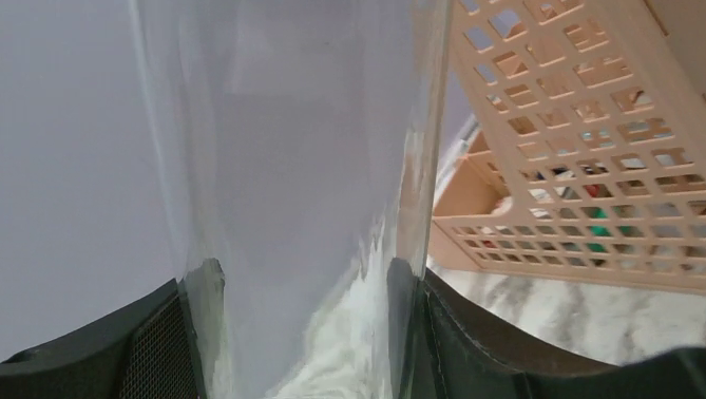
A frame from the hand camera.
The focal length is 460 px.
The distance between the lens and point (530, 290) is 41.6 cm.
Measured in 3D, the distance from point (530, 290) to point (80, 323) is 49.0 cm.
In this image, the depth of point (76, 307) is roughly 50.9 cm.
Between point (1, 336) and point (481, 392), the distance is 59.2 cm.
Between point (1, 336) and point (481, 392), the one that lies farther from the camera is point (1, 336).
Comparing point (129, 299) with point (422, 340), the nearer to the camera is point (422, 340).
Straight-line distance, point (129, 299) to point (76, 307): 5.7 cm.
